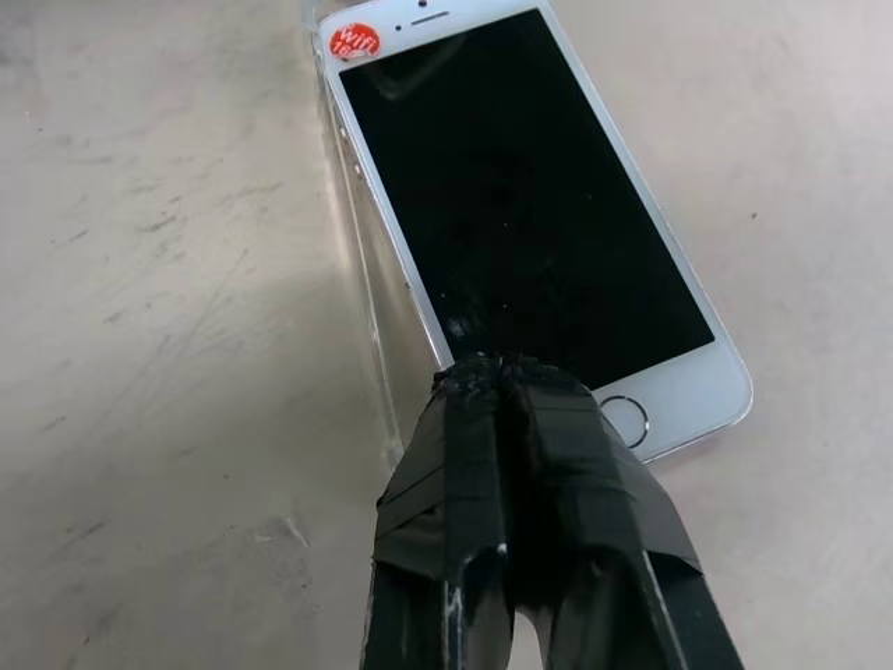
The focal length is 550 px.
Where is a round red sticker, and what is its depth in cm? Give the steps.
Location: (357, 41)
Edges: (331, 44), (378, 37)
Span in pixels = √((378 − 331)² + (44 − 37)²) = 48 px
Physical span ≈ 1.1 cm
Distance = focal length × physical span ÷ span in pixels = 550 × 1.1 ÷ 48 = 12.6 cm
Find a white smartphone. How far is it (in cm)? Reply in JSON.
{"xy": [535, 243], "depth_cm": 11.9}
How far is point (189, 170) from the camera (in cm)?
12.3
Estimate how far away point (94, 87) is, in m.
0.125
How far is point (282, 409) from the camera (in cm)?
11.2
